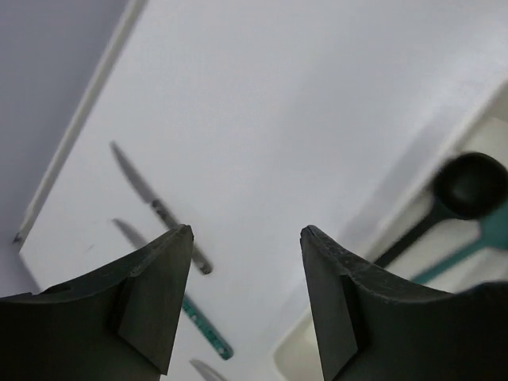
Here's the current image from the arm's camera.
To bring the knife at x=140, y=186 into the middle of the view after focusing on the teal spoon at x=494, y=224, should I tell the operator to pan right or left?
left
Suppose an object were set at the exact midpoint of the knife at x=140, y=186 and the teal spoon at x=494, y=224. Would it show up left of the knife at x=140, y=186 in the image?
no
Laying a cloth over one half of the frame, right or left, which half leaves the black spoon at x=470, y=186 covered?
right
